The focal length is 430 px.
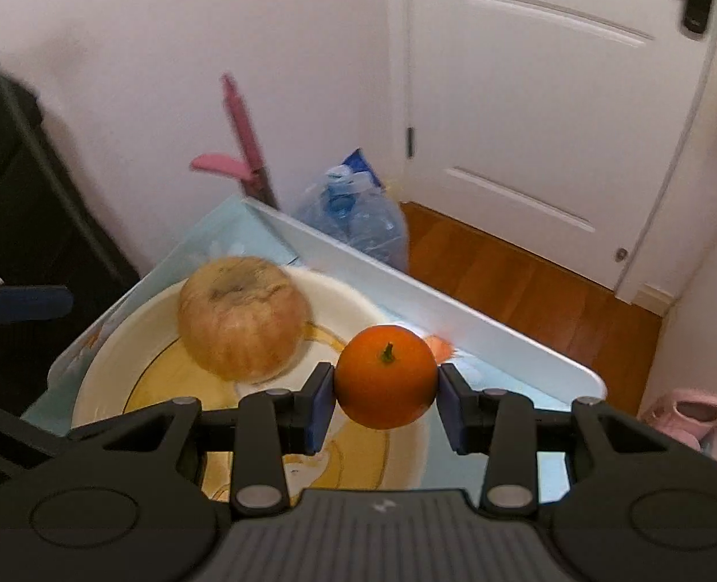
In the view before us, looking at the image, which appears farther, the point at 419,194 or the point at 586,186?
the point at 419,194

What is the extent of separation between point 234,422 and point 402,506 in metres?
0.049

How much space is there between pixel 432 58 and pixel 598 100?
464 mm

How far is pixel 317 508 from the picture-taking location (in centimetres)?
5.6

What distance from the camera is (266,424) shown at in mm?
85

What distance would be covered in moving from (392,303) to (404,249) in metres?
0.676

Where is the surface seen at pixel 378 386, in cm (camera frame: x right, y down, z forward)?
(0.6, 3.0, 13.0)

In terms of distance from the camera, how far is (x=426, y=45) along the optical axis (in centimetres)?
101.0

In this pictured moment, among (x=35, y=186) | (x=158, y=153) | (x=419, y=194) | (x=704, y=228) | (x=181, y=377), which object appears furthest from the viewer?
(x=419, y=194)

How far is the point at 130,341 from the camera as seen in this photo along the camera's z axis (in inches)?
9.68

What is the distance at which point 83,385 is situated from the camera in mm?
216

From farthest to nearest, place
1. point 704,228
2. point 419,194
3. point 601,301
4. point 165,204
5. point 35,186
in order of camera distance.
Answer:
point 419,194 > point 601,301 > point 704,228 > point 165,204 > point 35,186

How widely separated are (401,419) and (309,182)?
1043mm

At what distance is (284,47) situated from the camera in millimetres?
807

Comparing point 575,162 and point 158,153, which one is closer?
point 158,153

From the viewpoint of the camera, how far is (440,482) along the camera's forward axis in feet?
0.681

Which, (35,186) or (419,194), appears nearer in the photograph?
(35,186)

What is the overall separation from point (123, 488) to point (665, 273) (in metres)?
1.324

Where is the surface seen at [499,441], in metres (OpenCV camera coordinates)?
(0.026, 0.029, 0.075)

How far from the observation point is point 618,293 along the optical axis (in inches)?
45.81

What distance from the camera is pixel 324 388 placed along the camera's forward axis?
0.400 feet

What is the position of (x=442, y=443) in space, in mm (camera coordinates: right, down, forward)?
(45, 85, 222)

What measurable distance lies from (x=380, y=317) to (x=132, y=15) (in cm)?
65.3
